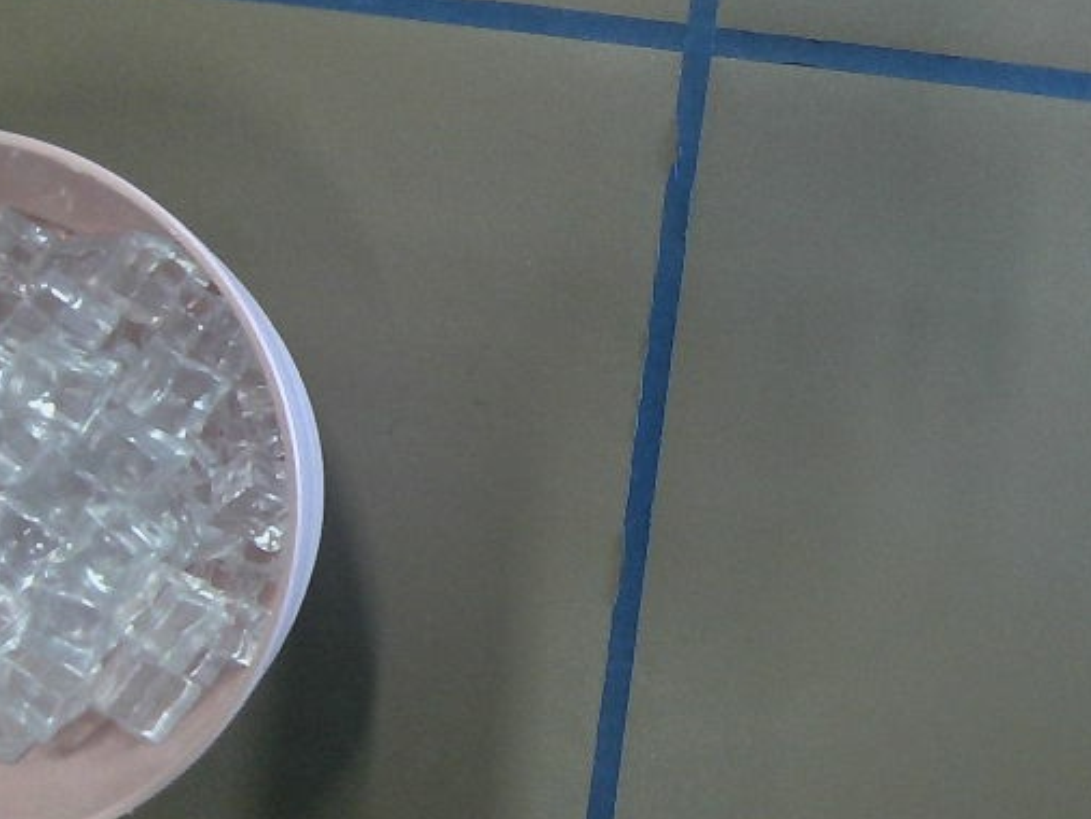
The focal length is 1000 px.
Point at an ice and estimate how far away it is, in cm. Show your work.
Position in the image: (134, 488)
Edge pixels: (134, 233), (134, 733)
Apparent size = 733 - 233 = 500 px
Physical size ≈ 15.8 cm
Depth = focal length × physical size / apparent size = 1000 × 15.8 / 500 = 31.6 cm
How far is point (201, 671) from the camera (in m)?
0.32
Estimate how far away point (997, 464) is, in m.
0.36
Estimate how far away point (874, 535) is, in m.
0.36
